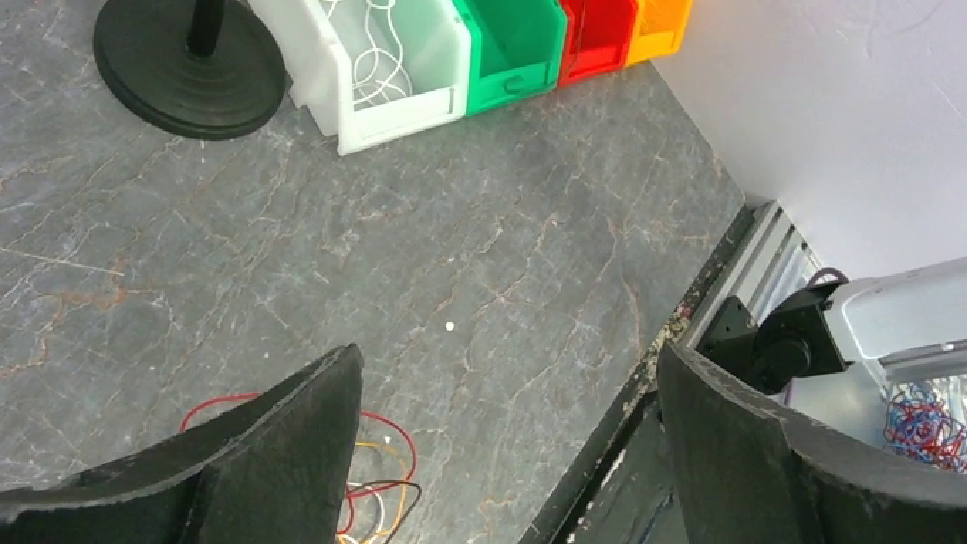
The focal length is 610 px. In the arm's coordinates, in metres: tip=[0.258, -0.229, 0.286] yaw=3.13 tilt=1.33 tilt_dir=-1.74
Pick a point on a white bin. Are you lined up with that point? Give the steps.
White bin: at (325, 27)
Going straight down, the gripper lands at: (263, 470)
Gap right in the picture ~ -0.020 m, after correcting for the viewing angle (in raw pixels, the point is right of the landing spot)
Gap up in the picture ~ 0.263 m
Picture right, in the arm's axes = (cos(yaw), sin(yaw)) = (cos(3.13), sin(3.13)) = (-1.000, 0.012)
Picture up, in the arm's axes = (-sin(yaw), cos(yaw)) = (-0.012, -1.000)
Move = gap right * picture right + gap up * picture up = -0.020 * (-1.000, 0.012) + 0.263 * (-0.012, -1.000) = (0.017, -0.263) m
Goal = tip + move = (0.258, -0.229) + (0.017, -0.263) = (0.275, -0.492) m
Length of the move = sqrt(0.017**2 + (-0.263)**2) = 0.264 m
Lined up (within 0.02 m)? 0.264 >= 0.02, so no
